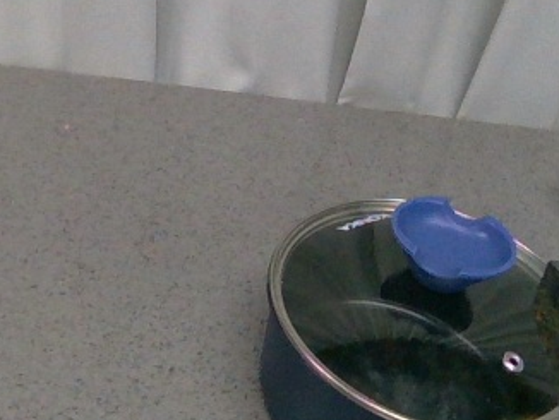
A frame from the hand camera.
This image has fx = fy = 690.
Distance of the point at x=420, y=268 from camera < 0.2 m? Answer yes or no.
No.

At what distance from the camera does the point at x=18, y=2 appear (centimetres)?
It's 66.2 cm away.

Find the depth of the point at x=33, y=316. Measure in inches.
Roughly 17.4 in from the viewpoint.

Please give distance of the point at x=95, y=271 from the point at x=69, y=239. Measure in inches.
That's roughly 1.7 in.

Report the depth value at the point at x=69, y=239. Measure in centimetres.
It's about 50.6 cm away.

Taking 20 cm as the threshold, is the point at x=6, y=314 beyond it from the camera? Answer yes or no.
Yes.

